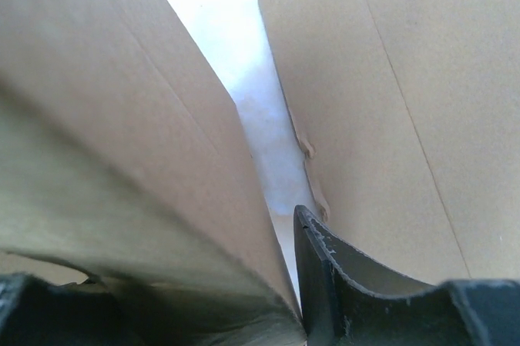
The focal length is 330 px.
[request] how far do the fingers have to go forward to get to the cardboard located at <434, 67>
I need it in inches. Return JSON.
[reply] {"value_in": 2.8}
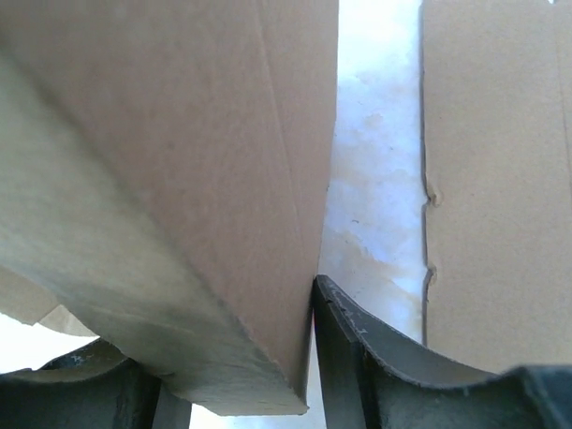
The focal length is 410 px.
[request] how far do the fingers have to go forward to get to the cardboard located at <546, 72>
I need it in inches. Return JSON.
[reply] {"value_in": 3.7}
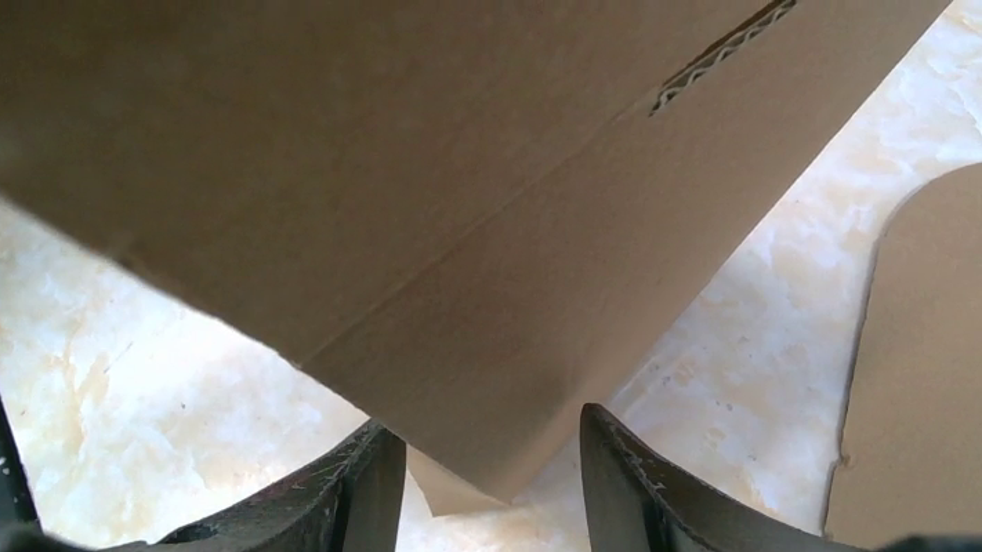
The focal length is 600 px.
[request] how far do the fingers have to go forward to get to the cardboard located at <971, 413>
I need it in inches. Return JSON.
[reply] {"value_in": 1.8}
